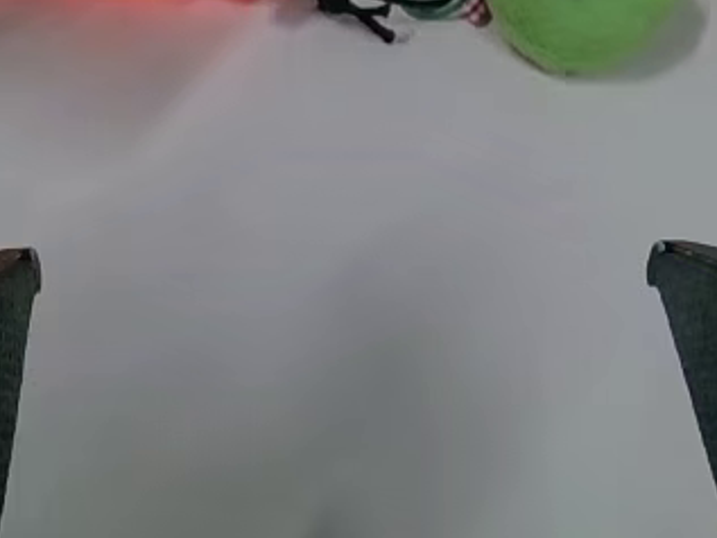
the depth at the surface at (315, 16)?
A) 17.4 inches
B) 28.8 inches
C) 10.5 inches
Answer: C)
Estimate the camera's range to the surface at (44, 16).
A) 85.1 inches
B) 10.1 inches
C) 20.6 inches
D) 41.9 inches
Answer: B)
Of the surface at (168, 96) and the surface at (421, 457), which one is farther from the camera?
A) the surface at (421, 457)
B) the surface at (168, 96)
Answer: B)
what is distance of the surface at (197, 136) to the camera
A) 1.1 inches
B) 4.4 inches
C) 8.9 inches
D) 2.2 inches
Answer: C)
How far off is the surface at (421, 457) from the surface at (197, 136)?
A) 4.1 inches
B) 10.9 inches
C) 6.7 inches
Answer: A)
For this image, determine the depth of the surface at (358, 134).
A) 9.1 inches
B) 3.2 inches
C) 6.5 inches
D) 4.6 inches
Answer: A)
